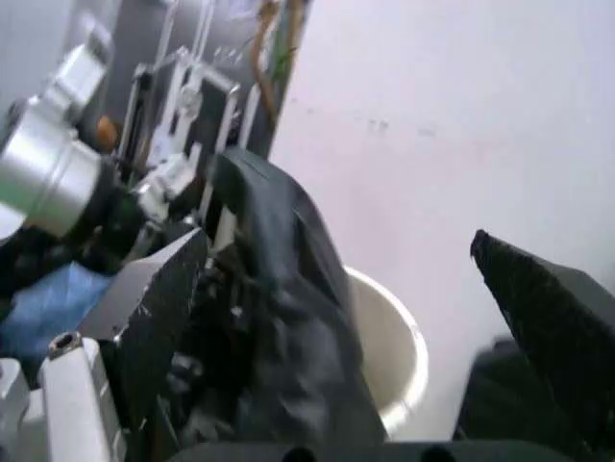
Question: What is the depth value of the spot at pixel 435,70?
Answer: Around 56.5 centimetres.

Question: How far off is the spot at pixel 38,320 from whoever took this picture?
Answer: It's about 61.7 centimetres away.

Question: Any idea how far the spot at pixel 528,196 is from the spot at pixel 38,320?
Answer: I get 88.3 centimetres.

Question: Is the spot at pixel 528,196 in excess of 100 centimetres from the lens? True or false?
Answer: False.

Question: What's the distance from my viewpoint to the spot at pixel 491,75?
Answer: Its depth is about 49.8 centimetres.

